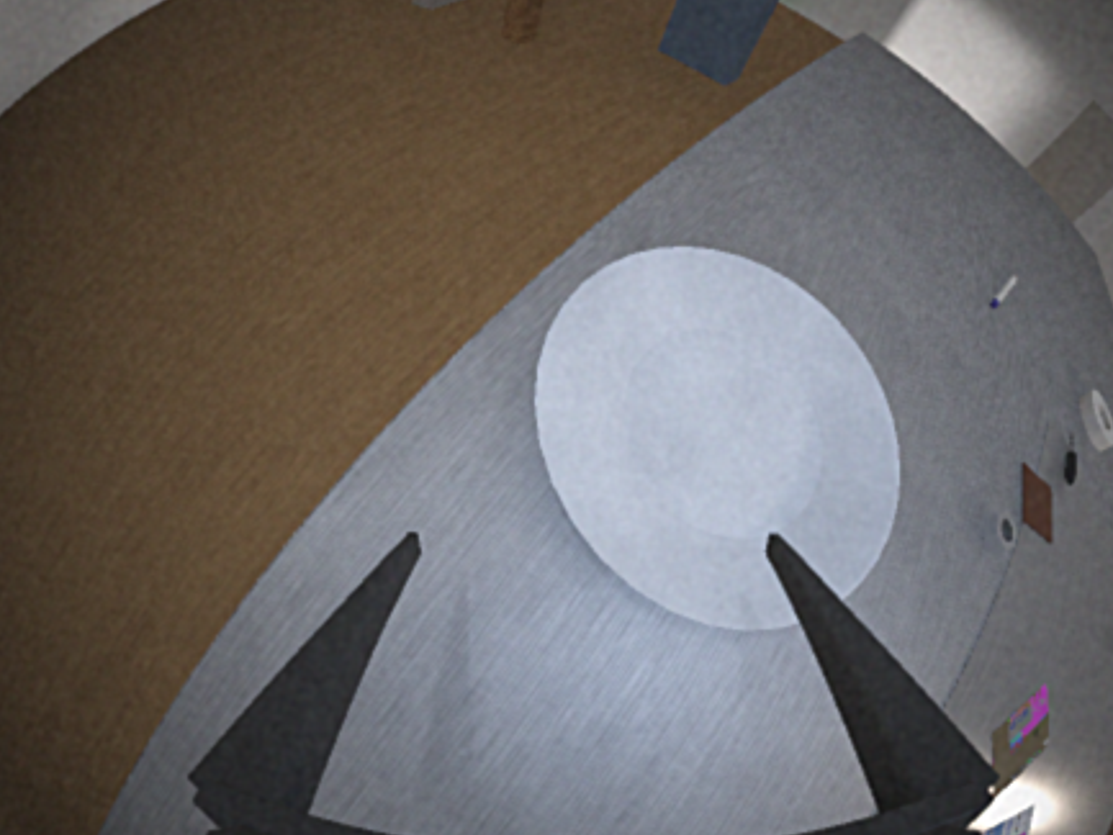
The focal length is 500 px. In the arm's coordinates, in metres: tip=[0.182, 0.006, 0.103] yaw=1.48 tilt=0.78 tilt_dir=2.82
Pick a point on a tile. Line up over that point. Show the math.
Tile: at (1037, 502)
Where the gripper would land, going straight down: (560, 568)
Error right in the picture: about 0.372 m
Error up in the picture: about 0.032 m
Picture right, in the arm's axes = (cos(yaw), sin(yaw)) = (cos(1.48), sin(1.48)) = (0.091, 0.996)
Picture up, in the arm's axes = (-sin(yaw), cos(yaw)) = (-0.996, 0.091)
Move = error right * picture right + error up * picture up = 0.372 * (0.091, 0.996) + 0.032 * (-0.996, 0.091) = (0.002, 0.373) m
New position = tip + move = (0.182, 0.006) + (0.002, 0.373) = (0.184, 0.379) m
Distance to move = sqrt(0.002^2 + 0.373^2) = 0.373 m
Already lined up (within 0.02 m)? 0.373 >= 0.02, so no
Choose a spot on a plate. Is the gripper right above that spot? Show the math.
Plate: at (715, 432)
Where the gripper would land, going straight down: (560, 568)
Error right in the picture: about 0.072 m
Error up in the picture: about 0.064 m
Picture right, in the arm's axes = (cos(yaw), sin(yaw)) = (cos(1.48), sin(1.48)) = (0.091, 0.996)
Picture up, in the arm's axes = (-sin(yaw), cos(yaw)) = (-0.996, 0.091)
Move = error right * picture right + error up * picture up = 0.072 * (0.091, 0.996) + 0.064 * (-0.996, 0.091) = (-0.057, 0.078) m
New position = tip + move = (0.182, 0.006) + (-0.057, 0.078) = (0.125, 0.084) m
Distance to move = sqrt((-0.057)^2 + 0.078^2) = 0.097 m
Lined up (within 0.02 m)? 0.097 >= 0.02, so no
